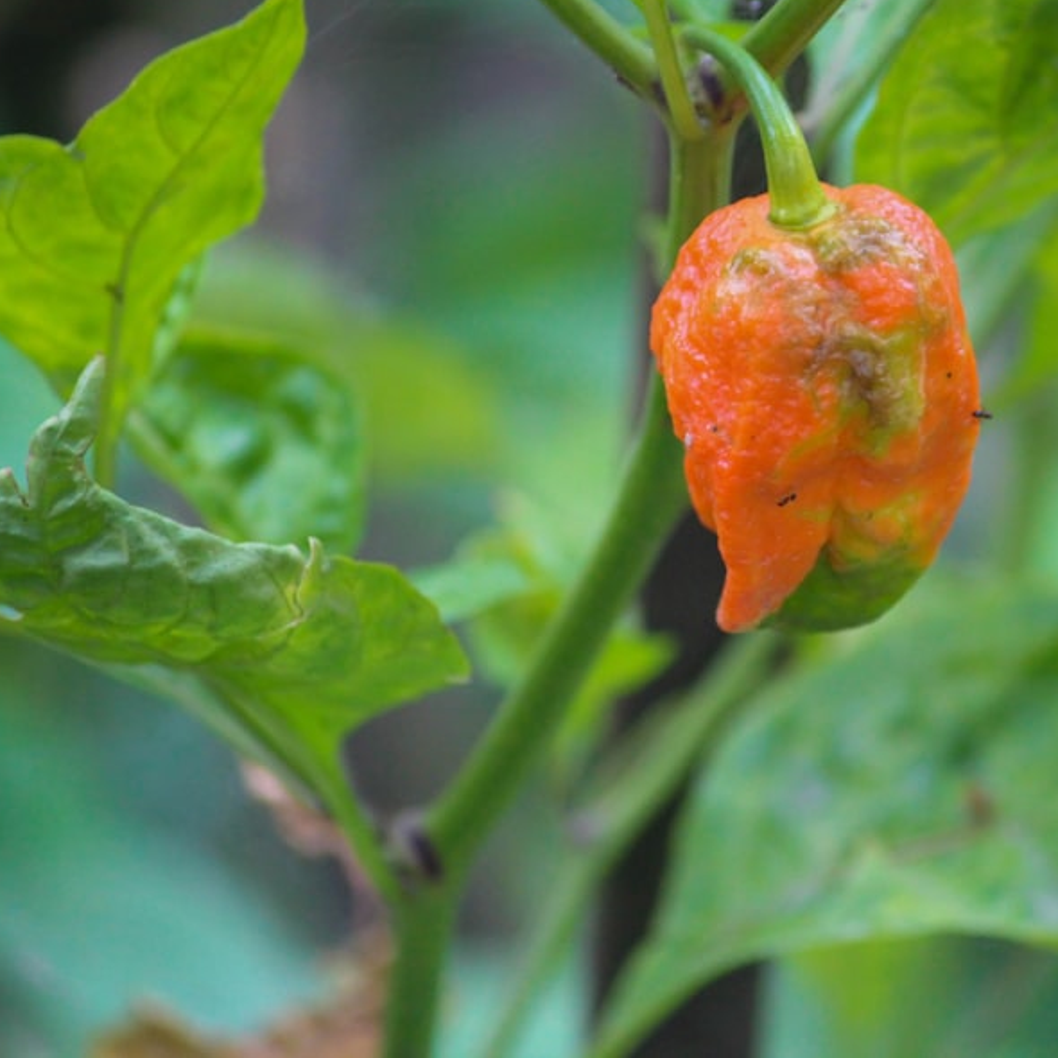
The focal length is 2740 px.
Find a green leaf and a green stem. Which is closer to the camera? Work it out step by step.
Green leaf: pixel (183, 596), depth ≈ 28.3 cm
Green stem: pixel (567, 641), depth ≈ 32.5 cm
Compare the depths: 28.3 < 32.5
Closer: green leaf
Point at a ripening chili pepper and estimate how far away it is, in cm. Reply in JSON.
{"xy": [816, 391], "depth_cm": 26.9}
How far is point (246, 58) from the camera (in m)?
0.30
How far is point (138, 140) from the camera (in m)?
0.30
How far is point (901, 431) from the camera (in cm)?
27.2
